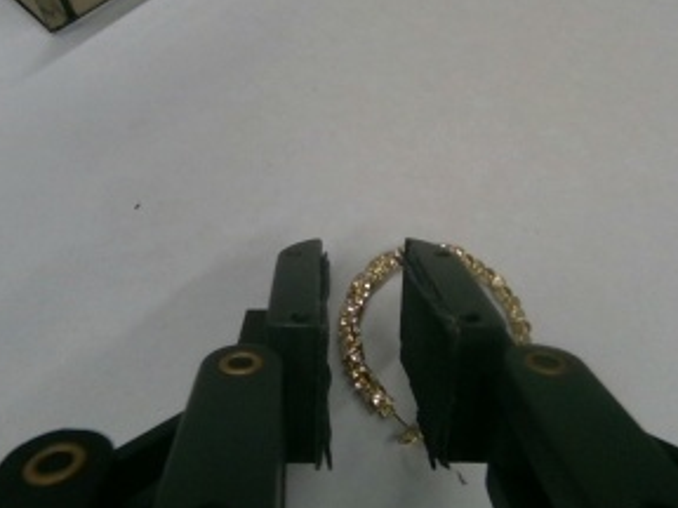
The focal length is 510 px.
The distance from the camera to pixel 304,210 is 13 cm.
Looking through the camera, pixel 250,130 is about 13 cm away.
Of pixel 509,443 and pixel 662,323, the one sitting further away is pixel 662,323.
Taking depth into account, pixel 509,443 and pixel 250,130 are 10 cm apart.
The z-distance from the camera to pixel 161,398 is 11 cm.
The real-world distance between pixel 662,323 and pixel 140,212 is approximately 13 cm.
